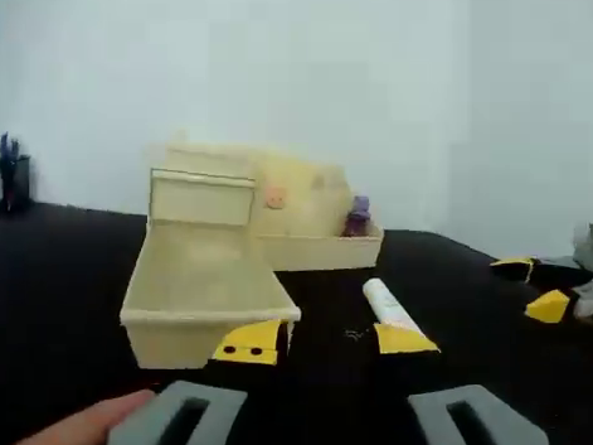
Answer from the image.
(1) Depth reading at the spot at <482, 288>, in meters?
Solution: 0.376 m
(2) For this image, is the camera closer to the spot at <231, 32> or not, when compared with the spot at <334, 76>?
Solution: Yes
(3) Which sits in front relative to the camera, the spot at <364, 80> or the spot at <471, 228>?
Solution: The spot at <364, 80>
